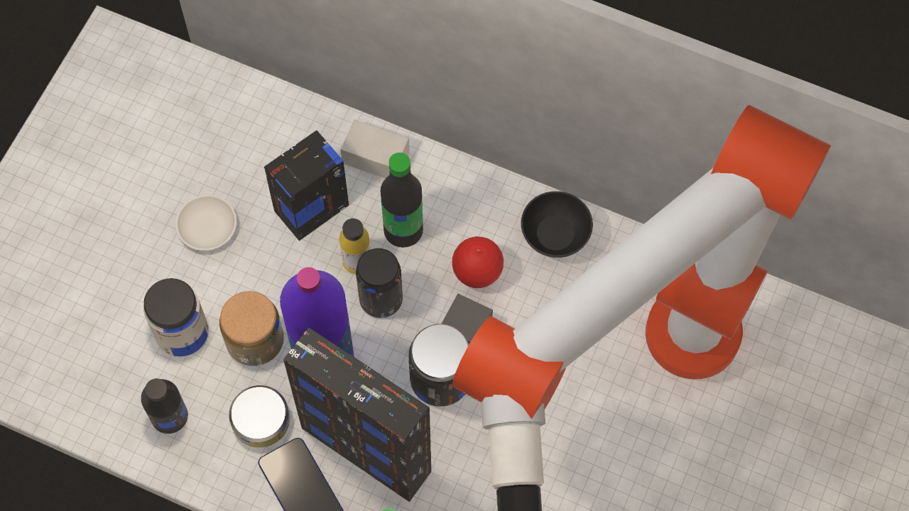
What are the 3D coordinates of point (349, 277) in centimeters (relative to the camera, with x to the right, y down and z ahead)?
(-15.8, 3.4, 251.6)

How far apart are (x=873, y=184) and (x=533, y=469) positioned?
0.805 meters

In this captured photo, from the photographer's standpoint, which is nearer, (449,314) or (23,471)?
(449,314)

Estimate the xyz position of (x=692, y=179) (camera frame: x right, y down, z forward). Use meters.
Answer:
(0.401, -0.128, 2.823)

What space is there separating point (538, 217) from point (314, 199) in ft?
1.135

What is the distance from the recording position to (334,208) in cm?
253.3

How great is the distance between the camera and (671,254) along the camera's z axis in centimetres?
212.1

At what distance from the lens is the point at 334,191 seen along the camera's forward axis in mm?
2486

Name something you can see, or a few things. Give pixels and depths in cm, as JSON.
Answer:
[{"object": "bottle", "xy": [164, 406], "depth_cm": 233.2}]

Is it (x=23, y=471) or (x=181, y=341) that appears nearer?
(x=181, y=341)

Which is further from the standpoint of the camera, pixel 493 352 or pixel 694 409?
pixel 694 409

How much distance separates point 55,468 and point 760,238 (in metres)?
1.511

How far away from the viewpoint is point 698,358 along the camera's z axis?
2431 millimetres

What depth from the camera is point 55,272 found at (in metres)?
2.517

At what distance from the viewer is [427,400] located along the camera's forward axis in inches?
95.21

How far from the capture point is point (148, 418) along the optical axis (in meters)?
2.428

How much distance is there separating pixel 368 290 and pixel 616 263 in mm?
421

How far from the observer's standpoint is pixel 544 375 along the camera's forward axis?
7.017 ft
